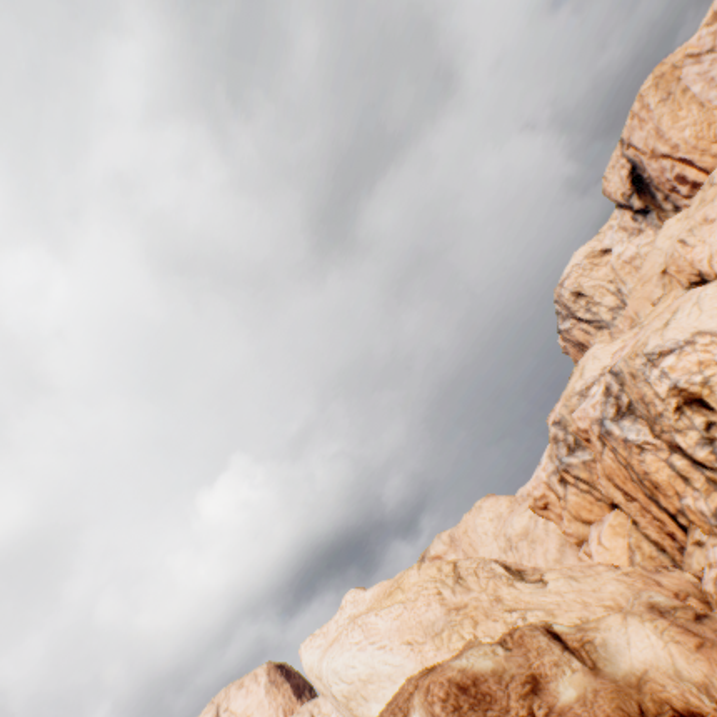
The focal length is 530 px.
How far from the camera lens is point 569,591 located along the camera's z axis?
3200cm

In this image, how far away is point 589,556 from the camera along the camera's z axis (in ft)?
193

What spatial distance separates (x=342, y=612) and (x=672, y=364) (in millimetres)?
29165

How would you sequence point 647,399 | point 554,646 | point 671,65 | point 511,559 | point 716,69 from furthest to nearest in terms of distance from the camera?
point 671,65 → point 716,69 → point 511,559 → point 647,399 → point 554,646

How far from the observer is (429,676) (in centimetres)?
2273

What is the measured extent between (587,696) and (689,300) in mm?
29073

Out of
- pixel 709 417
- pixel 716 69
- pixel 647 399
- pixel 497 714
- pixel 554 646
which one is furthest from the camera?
pixel 716 69

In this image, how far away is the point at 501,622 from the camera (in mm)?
31521

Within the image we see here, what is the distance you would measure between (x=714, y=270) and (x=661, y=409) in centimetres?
1933

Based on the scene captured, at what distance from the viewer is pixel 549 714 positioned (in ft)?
70.6

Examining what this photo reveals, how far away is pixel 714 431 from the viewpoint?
37707 millimetres

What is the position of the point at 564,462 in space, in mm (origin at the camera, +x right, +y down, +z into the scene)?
(21054, 10947, 58960)

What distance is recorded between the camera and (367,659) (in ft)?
106

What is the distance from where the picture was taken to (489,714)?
2141 cm

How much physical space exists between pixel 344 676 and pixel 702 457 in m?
27.0

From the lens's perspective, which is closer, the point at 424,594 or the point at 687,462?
the point at 424,594

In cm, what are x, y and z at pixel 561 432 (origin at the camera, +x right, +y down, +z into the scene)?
(2136, 804, 6075)

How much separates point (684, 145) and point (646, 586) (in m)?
73.2

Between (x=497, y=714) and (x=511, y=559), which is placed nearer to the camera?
(x=497, y=714)

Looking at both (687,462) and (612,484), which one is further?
(612,484)

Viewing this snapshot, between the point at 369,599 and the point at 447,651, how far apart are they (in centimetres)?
848

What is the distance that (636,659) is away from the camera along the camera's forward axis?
78.3ft

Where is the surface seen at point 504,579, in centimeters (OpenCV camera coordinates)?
(849, 1330, 3341)
